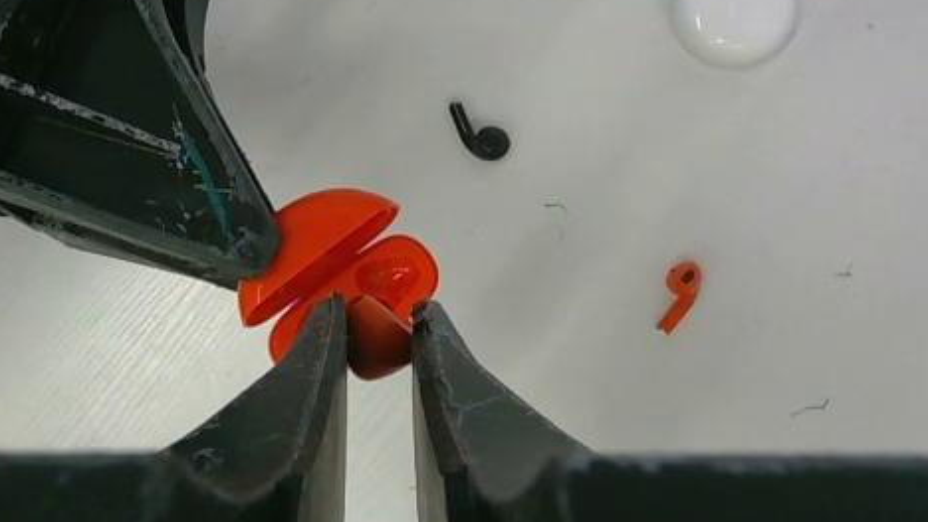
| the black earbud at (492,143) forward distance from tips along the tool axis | 0.158 meters |
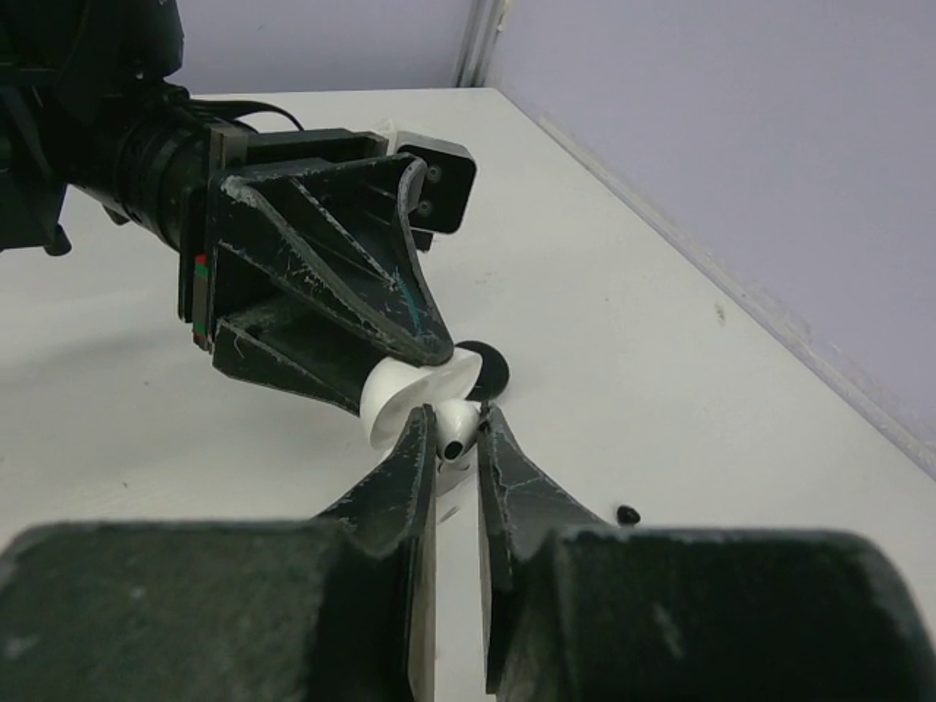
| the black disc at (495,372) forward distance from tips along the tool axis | 0.164 meters |
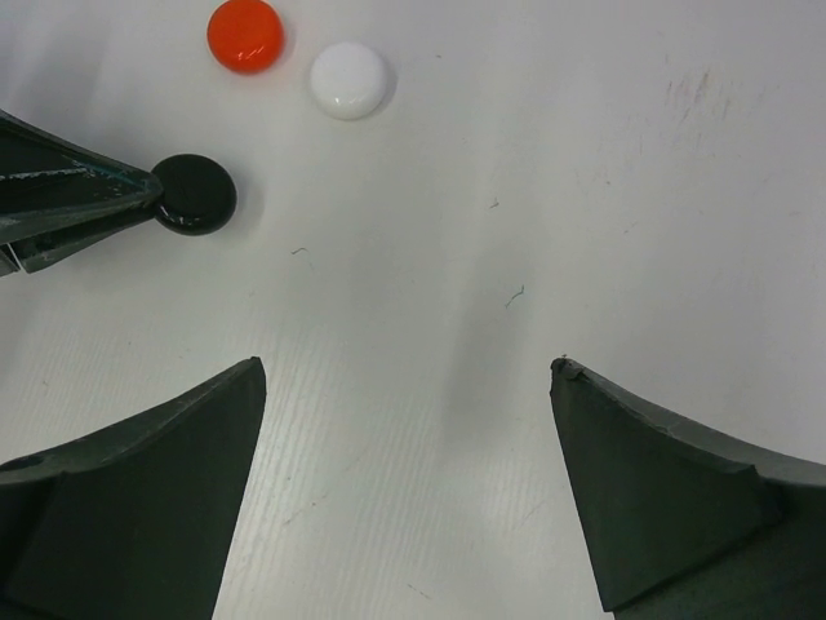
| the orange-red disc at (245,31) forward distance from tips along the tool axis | 0.258 meters |
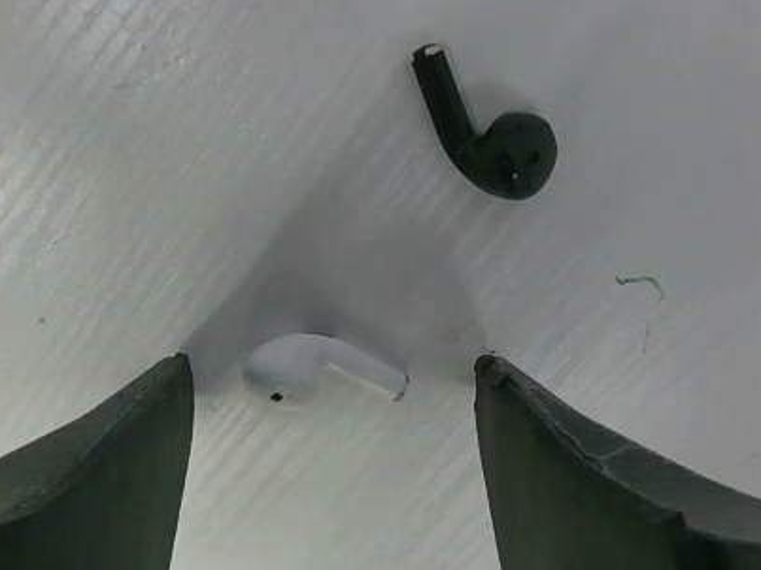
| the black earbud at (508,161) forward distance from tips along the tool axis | 0.018 meters |
